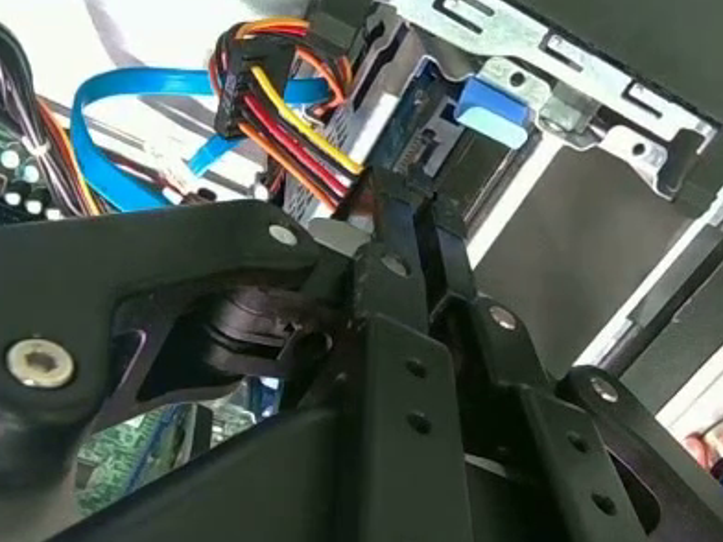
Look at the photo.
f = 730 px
(1) What distance is the point at (48, 452) from the camera at? [millimetres] Leave out the unit.
Solution: 70
(2) So which is further, the point at (699, 506) or the point at (362, 472)?
Solution: point at (699, 506)
(3) the camera and the point at (395, 100) more than 300 millimeters apart?
Solution: no
(4) Quick check: how far is the point at (395, 100) from the point at (539, 297)? [millimetres] Leave out the unit.
Solution: 115
(5) How far off is the point at (100, 137) from the point at (362, 472)? [millimetres] Leave out the unit.
Solution: 289
